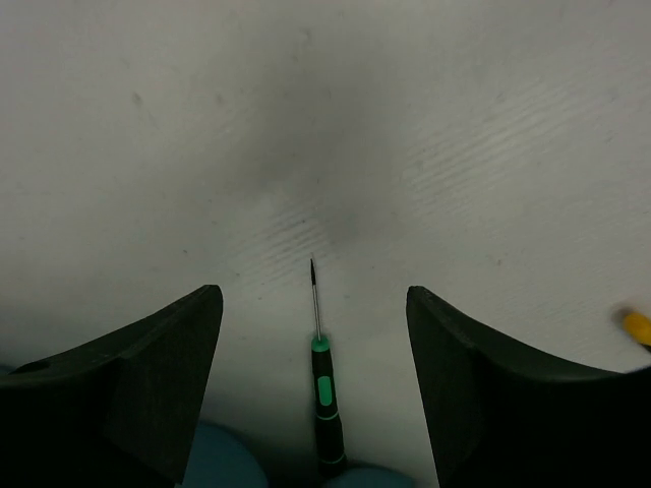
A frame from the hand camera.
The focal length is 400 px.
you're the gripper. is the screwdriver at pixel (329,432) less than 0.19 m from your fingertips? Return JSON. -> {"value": true}
